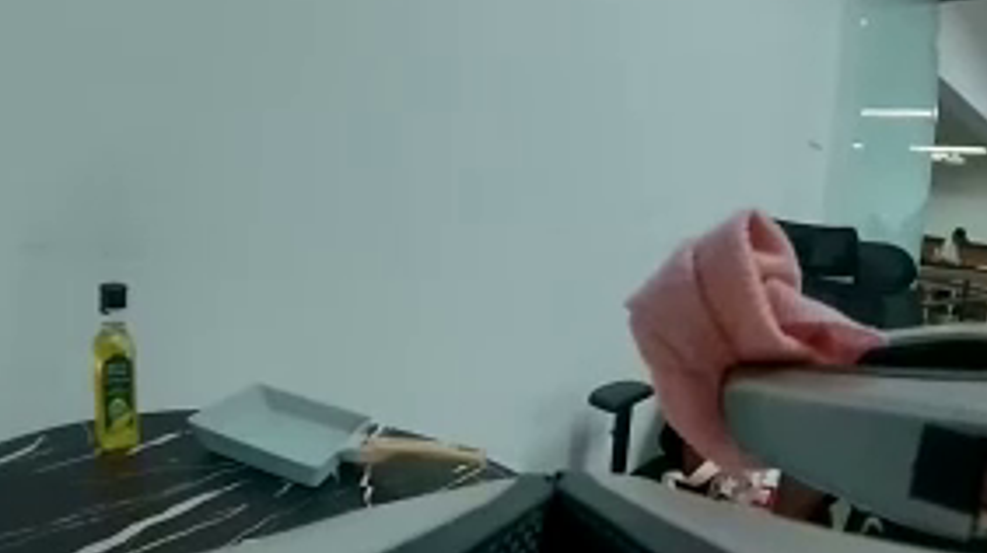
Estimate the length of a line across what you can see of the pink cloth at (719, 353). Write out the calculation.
Actual size ~ 5.7 cm
Edges: (662, 409), (796, 280)
Apparent size = sqrt((796 - 662)**2 + (409 - 280)**2) = 186 px
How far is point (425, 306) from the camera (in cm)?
107.1
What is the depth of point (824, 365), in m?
0.13
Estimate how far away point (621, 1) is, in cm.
125.2
